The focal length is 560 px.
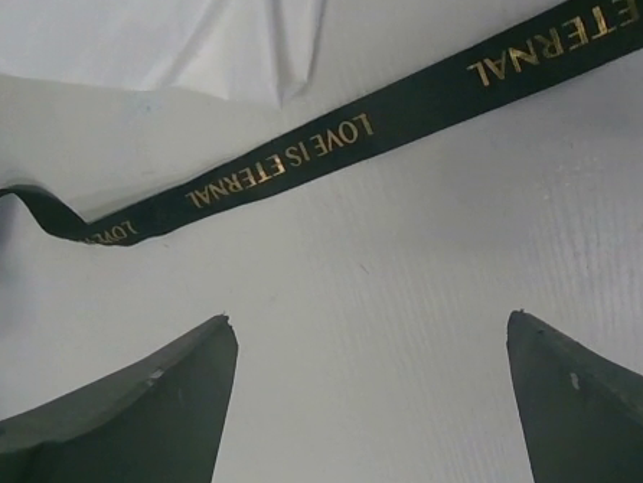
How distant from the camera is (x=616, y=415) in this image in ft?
0.258

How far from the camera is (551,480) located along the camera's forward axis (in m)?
0.109

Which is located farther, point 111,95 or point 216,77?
point 111,95

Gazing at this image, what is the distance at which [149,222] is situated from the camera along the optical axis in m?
0.329

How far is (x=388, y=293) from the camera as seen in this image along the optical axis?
268 millimetres

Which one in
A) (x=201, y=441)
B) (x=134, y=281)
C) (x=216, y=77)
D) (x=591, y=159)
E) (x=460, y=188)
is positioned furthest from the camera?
(x=134, y=281)

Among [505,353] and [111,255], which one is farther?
[111,255]

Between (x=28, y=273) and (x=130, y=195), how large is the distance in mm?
141

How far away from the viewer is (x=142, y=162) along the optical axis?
321 millimetres

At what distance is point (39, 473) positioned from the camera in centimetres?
6.5

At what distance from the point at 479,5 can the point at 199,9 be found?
0.130 m

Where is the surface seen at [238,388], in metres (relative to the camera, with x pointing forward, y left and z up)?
(0.352, 0.051, -0.091)

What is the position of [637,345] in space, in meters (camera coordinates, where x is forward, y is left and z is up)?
(0.214, -0.128, -0.042)

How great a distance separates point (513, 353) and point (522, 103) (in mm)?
107

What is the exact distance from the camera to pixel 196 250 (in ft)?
1.063

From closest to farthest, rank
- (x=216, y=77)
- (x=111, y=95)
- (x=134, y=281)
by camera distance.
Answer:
1. (x=216, y=77)
2. (x=111, y=95)
3. (x=134, y=281)

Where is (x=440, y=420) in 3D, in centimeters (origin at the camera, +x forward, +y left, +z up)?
(28.1, -6.1, -9.2)

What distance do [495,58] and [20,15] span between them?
26.2 centimetres

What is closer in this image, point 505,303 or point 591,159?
point 591,159

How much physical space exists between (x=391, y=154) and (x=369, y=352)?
0.347ft

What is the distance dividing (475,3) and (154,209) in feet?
0.667

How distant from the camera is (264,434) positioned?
357mm

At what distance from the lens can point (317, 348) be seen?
1.002 feet
